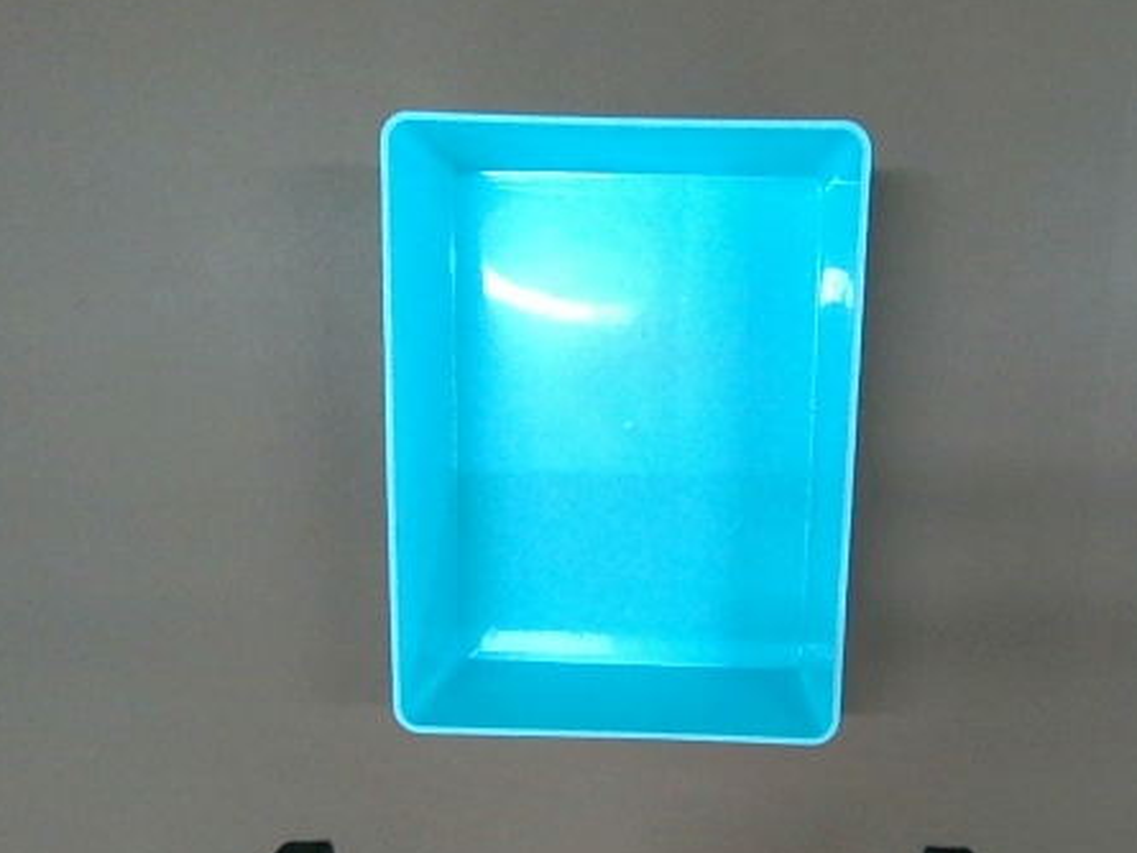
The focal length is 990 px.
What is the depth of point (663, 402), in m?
0.607
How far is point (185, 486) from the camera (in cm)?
61.7
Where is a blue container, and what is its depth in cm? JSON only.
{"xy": [627, 294], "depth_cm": 59.6}
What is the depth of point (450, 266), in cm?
59.1
